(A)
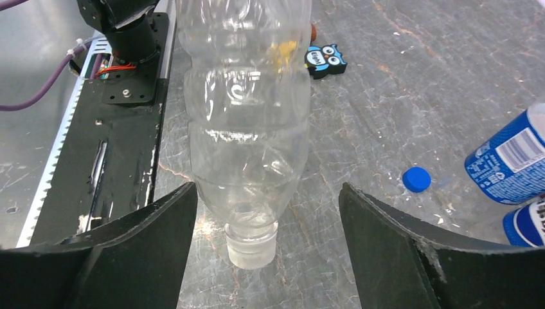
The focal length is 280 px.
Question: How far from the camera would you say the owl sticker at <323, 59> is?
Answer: 0.417 metres

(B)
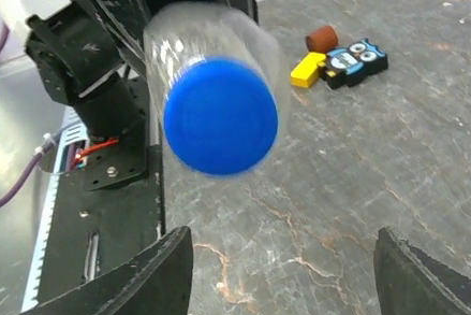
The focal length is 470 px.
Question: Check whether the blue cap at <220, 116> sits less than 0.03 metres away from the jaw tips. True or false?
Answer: false

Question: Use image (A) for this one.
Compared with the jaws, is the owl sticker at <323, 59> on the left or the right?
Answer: right

